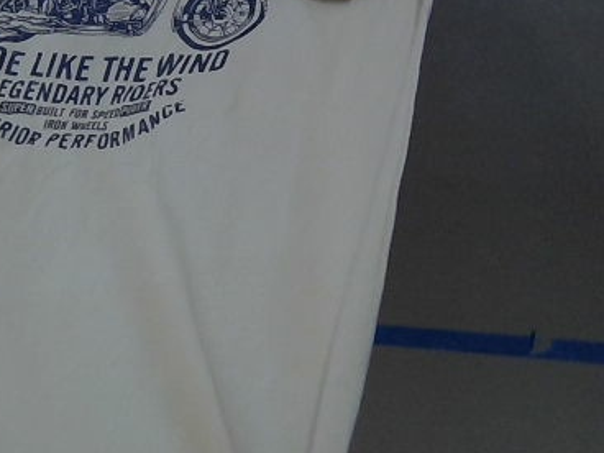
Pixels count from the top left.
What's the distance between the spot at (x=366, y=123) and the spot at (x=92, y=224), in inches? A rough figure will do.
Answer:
5
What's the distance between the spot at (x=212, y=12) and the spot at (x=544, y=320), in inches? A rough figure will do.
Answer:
9
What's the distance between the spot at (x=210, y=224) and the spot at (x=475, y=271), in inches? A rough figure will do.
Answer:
5
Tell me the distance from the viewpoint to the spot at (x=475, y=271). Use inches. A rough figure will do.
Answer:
15
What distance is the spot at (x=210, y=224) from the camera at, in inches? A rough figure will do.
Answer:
13
